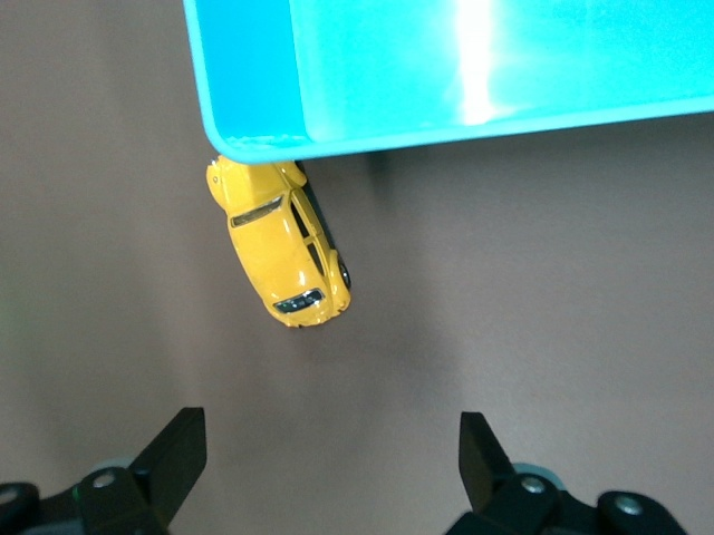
- How far is pixel (526, 312) located from pixel (379, 145)?
A. 545 mm
B. 233 mm
C. 152 mm
D. 356 mm
- C. 152 mm
- Please tell me the depth of pixel (491, 509) as seen from the camera.
A. 166 mm
B. 93 mm
- B. 93 mm
- how much farther is pixel (138, 448) compared to pixel (327, 59)
A. 70 mm
B. 414 mm
C. 126 mm
D. 229 mm
- A. 70 mm
- How far is pixel (444, 192) to pixel (138, 448)?
A. 79 mm
B. 143 mm
C. 261 mm
- C. 261 mm
- Compare pixel (379, 145) with pixel (653, 269): which one is closer to the camera?
A. pixel (379, 145)
B. pixel (653, 269)
- A. pixel (379, 145)
- Determine whether pixel (444, 192) is located at a distance greater than 94 mm from the camera.
A. Yes
B. No
- A. Yes
